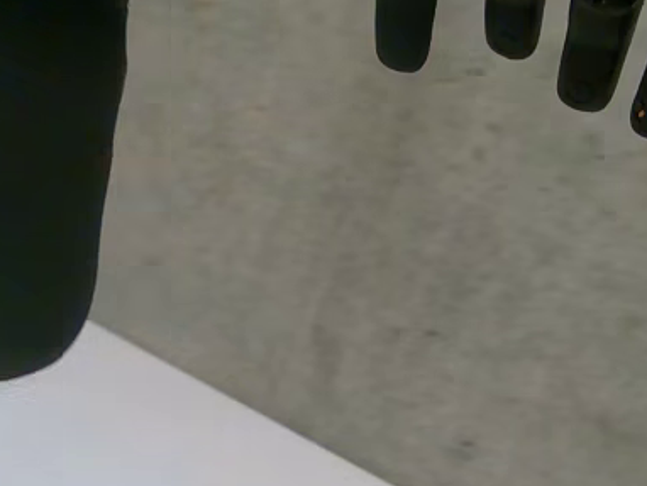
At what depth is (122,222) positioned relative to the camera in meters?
0.831

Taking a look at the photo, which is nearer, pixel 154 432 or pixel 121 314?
pixel 154 432

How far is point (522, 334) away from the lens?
0.638m

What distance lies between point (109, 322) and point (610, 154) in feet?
1.985

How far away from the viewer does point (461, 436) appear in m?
0.664

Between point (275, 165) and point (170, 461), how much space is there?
327 mm

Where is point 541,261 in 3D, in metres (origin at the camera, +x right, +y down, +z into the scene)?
(0.211, 0.018, 0.631)

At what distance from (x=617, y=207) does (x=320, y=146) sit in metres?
0.308

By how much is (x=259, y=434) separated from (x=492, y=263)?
0.302 metres

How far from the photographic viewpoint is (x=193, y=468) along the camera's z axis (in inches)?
24.03

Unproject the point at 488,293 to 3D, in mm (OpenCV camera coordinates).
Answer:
(164, 51, 652)

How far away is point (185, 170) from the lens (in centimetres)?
79.4

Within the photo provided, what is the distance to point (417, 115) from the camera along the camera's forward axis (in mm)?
681

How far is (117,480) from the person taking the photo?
0.565m

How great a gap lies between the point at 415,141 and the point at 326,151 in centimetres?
9.9

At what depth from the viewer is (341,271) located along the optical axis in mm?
716

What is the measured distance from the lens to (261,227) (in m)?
0.754

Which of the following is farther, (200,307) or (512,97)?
(200,307)

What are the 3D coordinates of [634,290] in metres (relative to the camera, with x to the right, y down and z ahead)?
(0.289, 0.044, 0.597)

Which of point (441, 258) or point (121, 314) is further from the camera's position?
point (121, 314)

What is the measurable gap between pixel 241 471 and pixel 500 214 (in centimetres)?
35.1
